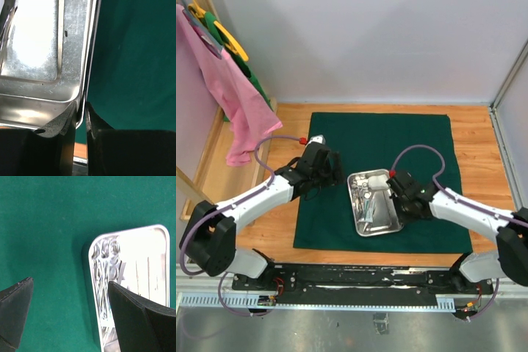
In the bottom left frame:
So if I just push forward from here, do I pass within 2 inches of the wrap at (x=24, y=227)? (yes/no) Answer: no
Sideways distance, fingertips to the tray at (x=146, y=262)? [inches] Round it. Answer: right 6 inches
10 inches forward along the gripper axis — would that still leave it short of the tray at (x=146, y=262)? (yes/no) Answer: no
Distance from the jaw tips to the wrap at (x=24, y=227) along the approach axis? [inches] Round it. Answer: approximately 4 inches
